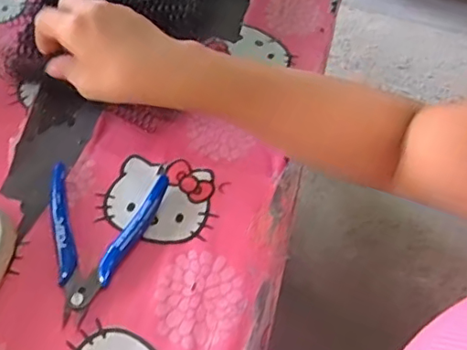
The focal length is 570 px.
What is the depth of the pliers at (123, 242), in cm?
40.5
